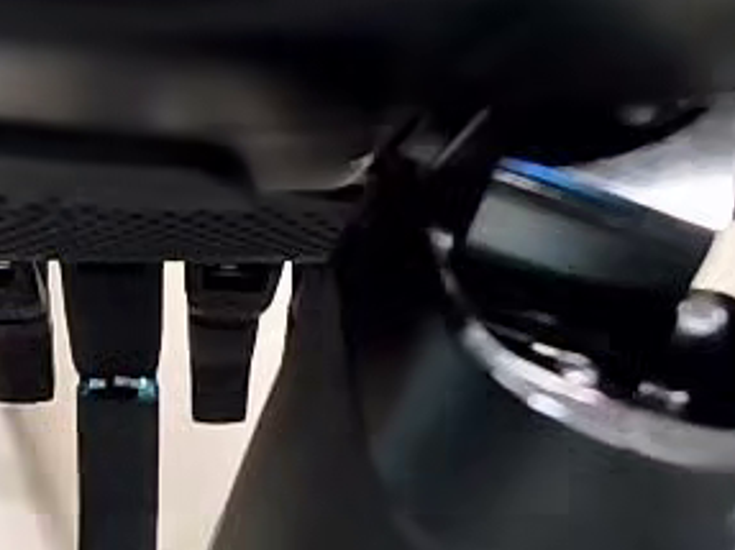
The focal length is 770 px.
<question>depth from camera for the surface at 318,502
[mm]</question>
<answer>71 mm</answer>
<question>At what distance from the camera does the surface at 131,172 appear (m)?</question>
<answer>0.06 m</answer>
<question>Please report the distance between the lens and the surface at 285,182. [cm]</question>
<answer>7 cm</answer>
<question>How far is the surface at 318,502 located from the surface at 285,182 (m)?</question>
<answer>0.03 m</answer>
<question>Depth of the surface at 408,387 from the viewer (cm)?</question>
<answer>6 cm</answer>
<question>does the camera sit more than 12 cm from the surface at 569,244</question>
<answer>no</answer>
